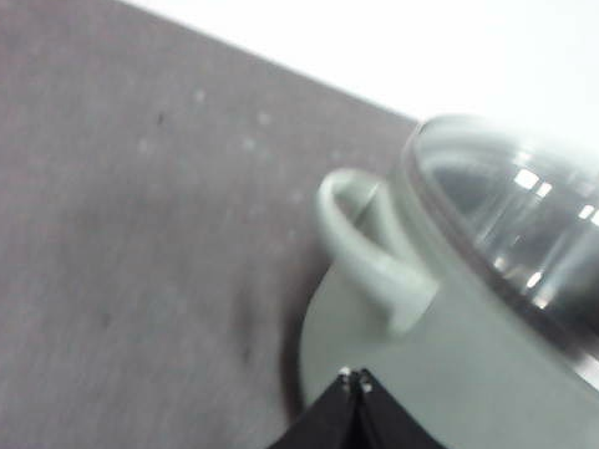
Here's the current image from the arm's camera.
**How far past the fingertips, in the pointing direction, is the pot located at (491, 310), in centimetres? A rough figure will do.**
6

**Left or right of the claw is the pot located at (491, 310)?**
right

